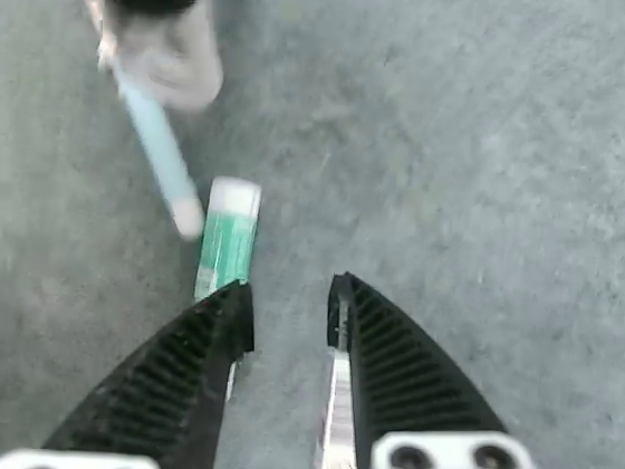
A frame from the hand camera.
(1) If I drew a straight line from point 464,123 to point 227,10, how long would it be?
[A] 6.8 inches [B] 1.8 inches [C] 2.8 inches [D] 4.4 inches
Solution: [D] 4.4 inches
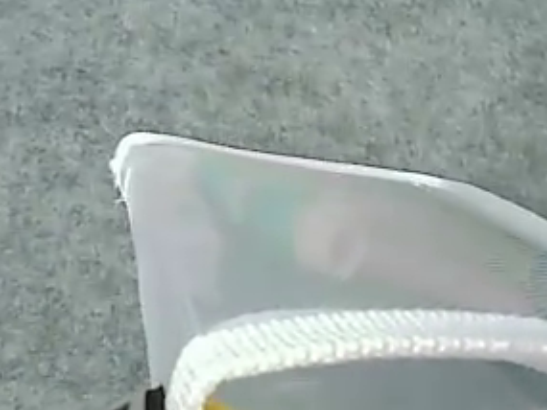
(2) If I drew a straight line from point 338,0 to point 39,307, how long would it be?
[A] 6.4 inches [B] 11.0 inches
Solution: [A] 6.4 inches
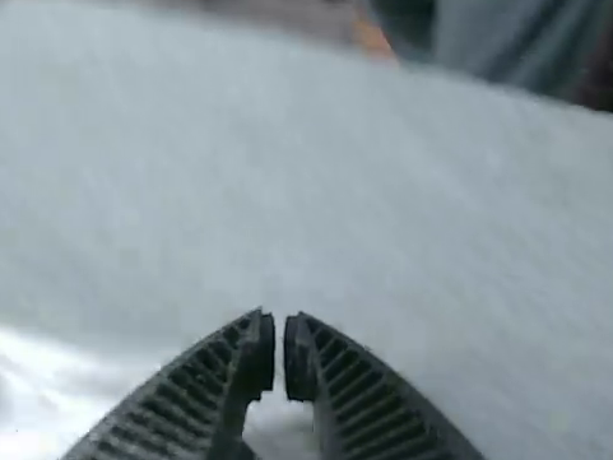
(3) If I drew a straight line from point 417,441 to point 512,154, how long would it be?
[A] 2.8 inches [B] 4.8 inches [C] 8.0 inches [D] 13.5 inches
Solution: [D] 13.5 inches
